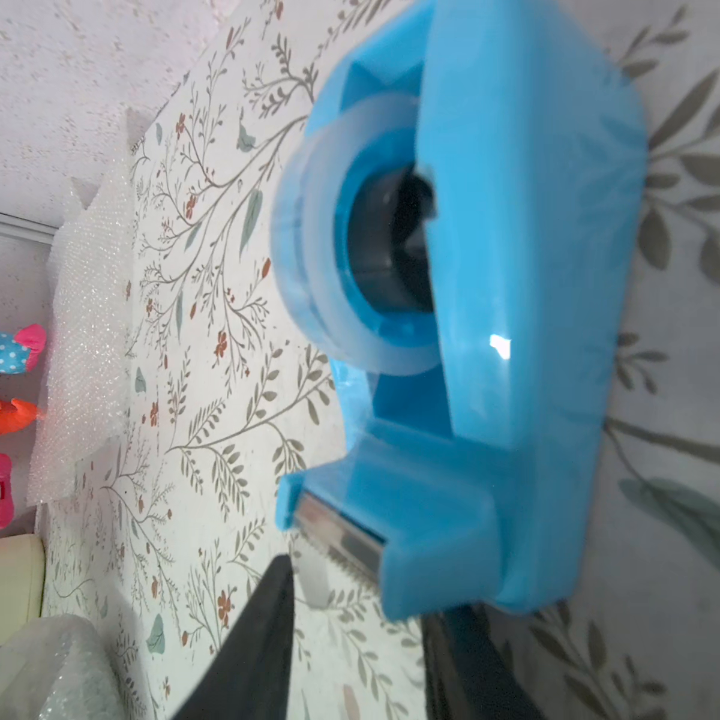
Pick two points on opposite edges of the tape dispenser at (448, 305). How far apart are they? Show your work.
True size: about 6.2 cm
Edge pixels: (275, 276), (617, 335)
Size in the image = sqrt((617 - 275)^2 + (335 - 276)^2) = 347 px
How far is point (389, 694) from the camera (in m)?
0.109
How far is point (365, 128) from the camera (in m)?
0.062
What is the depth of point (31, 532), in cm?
71.1
